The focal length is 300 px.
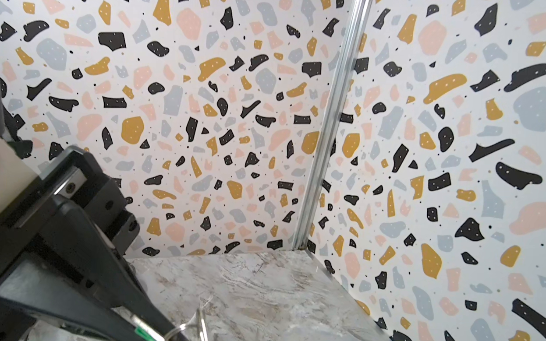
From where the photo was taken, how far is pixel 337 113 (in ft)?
2.937

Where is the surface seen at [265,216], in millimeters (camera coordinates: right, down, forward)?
(-29, 135, 925)

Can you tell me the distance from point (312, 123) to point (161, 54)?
448mm

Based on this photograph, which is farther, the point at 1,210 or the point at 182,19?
the point at 182,19

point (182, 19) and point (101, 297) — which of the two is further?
point (182, 19)

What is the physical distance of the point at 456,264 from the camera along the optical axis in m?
0.614

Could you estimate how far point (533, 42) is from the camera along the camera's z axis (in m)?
0.558

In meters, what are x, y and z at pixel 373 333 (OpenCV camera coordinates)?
(0.213, 0.338, 0.685)

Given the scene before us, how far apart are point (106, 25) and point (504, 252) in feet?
2.763

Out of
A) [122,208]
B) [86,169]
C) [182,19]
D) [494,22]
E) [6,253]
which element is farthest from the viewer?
[182,19]

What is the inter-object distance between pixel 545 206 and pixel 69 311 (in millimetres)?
631

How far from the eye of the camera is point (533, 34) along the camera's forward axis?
0.559 m

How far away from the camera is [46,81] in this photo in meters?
0.581

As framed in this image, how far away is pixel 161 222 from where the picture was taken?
784mm

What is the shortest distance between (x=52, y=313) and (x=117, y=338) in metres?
0.028

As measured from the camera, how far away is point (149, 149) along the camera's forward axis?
0.719 m

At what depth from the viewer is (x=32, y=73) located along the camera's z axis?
56.5 centimetres

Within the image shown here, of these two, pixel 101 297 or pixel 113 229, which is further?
pixel 113 229

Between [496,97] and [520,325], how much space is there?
1.124 ft

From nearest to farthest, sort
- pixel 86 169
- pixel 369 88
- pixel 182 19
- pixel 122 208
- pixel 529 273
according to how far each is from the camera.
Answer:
pixel 86 169 < pixel 122 208 < pixel 529 273 < pixel 182 19 < pixel 369 88

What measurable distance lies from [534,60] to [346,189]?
415mm

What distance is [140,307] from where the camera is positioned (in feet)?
0.379

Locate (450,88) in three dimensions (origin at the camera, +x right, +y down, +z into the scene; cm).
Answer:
(32.0, -13.9, 65.1)
